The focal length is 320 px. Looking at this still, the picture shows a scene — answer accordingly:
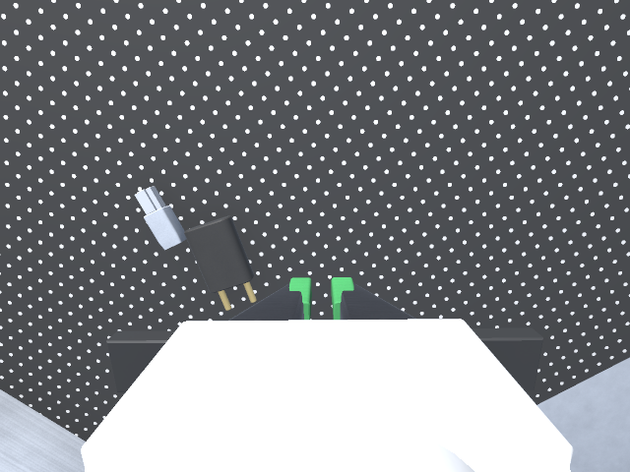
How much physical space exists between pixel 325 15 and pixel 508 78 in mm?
120

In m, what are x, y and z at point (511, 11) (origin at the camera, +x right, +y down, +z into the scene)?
(0.117, -0.134, 0.192)

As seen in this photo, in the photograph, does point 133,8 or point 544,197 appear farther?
point 544,197

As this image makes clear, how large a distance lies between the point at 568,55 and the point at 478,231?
119mm

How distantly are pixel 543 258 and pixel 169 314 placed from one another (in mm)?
273

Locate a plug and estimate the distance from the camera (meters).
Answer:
(160,218), 0.207 meters

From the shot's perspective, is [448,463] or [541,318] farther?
[541,318]

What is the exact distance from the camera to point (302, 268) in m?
0.229

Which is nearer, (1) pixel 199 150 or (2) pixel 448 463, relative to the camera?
(2) pixel 448 463

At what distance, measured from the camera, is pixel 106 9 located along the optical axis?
191 millimetres

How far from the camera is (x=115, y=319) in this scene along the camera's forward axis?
0.238m

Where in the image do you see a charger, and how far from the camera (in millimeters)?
(220, 257), 211 millimeters

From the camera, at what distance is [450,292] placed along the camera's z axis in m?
0.233

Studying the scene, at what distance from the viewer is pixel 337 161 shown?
21.2 cm

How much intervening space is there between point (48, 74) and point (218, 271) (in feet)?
0.528

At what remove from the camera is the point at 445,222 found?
221 mm

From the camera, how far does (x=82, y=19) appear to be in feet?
0.631

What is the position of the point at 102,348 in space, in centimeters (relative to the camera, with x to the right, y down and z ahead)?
(-16.1, 8.6, 24.4)

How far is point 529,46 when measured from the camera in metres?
0.196
